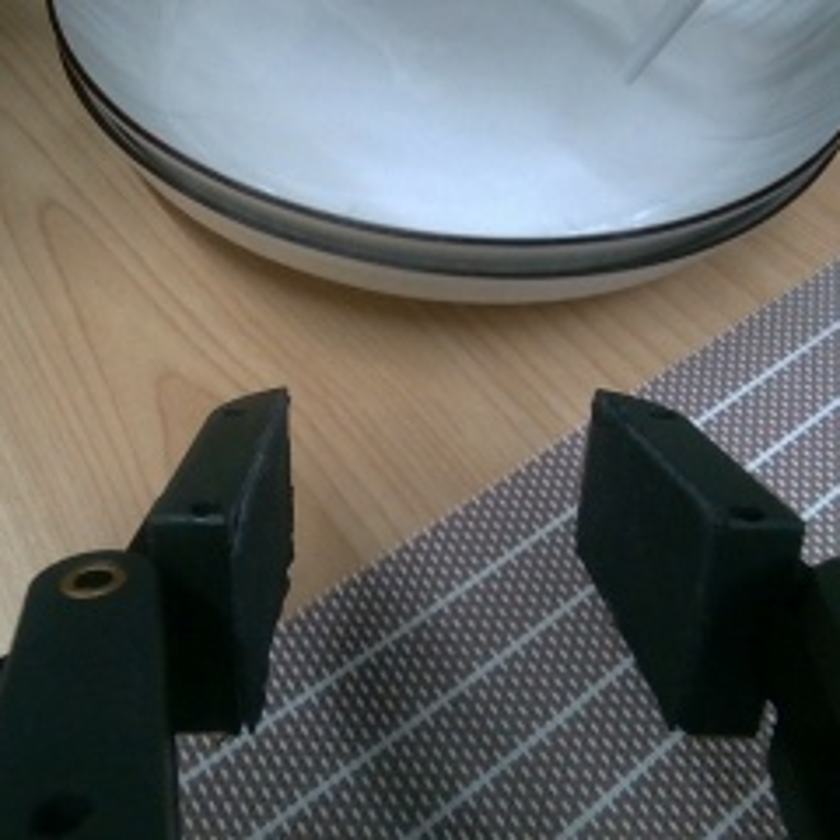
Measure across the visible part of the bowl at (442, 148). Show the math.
Real size ≈ 13.0 cm
Opposite edges: (124, 150), (838, 150)
Size in pixels = 838 − 124 = 714 px
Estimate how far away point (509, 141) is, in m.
0.181
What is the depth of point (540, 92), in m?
0.189
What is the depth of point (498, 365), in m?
0.157
